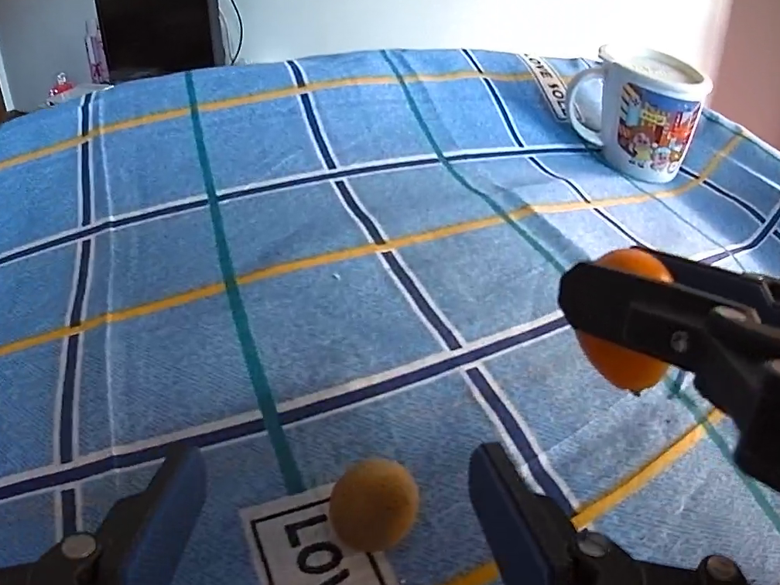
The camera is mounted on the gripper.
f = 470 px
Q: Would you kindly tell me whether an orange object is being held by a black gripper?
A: Yes, a black gripper is holding a rounded orange object.
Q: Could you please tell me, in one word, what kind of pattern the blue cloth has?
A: Plaid
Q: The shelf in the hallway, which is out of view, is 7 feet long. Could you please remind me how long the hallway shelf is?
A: 7 feet long
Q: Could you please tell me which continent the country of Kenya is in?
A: Kenya is in Africa.
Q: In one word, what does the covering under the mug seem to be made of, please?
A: Fabric
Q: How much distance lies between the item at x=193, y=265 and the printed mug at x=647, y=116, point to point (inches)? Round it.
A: 13 inches
